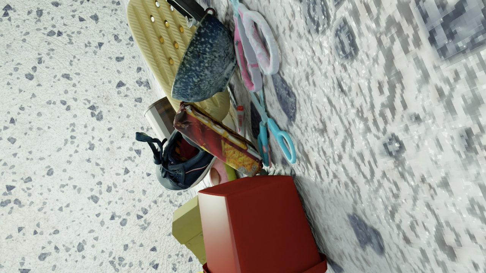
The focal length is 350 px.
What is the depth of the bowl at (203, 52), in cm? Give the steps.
Edges: (214, 16), (175, 99)
Real size: about 11.7 cm
Size in the image = sqrt((214 - 175)^2 + (99 - 16)^2) = 92 px
Depth = focal length * real size / size in the image = 350 * 11.7 / 92 = 44.5 cm
